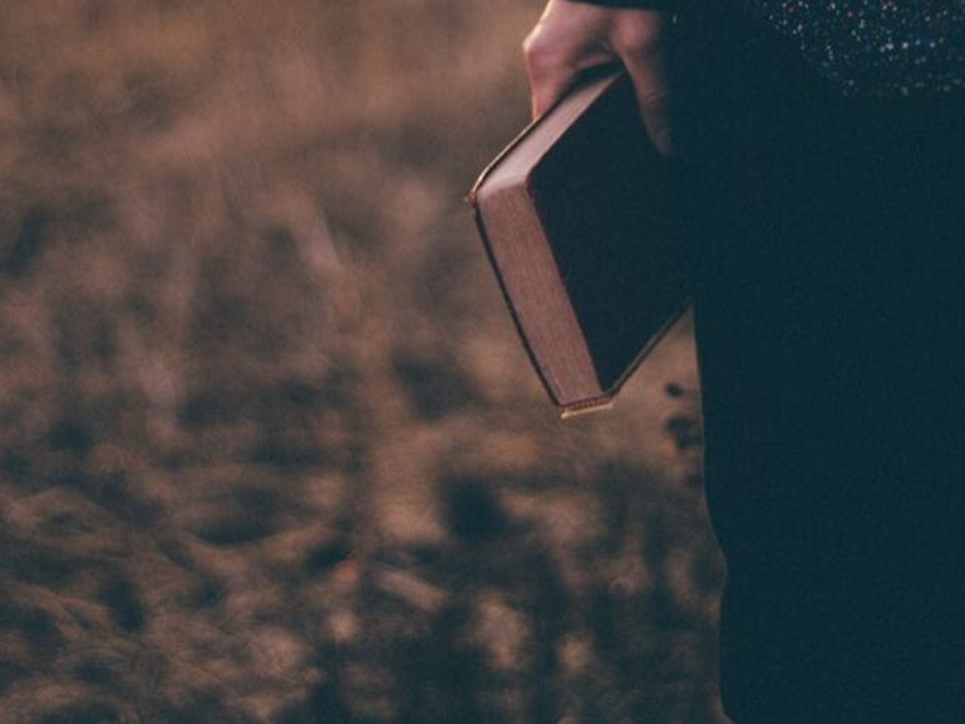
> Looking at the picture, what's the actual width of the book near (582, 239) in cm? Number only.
11.6
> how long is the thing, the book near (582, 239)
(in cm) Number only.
19.9
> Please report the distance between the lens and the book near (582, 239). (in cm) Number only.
95.6
